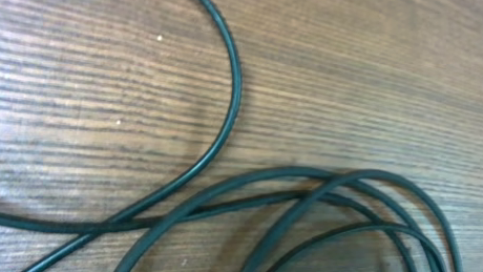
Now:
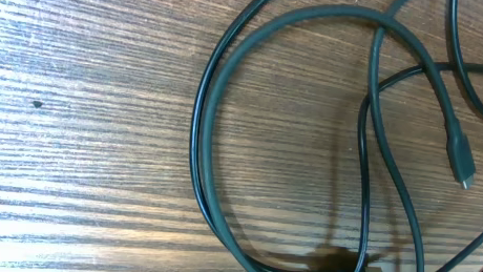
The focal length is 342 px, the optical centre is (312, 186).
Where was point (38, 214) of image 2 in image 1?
out of view
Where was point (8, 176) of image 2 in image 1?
out of view
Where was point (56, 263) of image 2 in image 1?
out of view
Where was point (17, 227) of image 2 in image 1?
out of view
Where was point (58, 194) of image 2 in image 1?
out of view
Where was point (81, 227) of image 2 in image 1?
out of view
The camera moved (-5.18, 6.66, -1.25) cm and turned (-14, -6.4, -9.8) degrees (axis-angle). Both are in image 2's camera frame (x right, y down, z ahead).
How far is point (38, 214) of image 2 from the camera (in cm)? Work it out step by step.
Match in image 1: out of view, so can't triangulate
Estimated depth ≈ 11.8 cm
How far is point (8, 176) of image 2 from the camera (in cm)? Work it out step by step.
Match in image 1: out of view, so can't triangulate
Estimated depth ≈ 11.2 cm
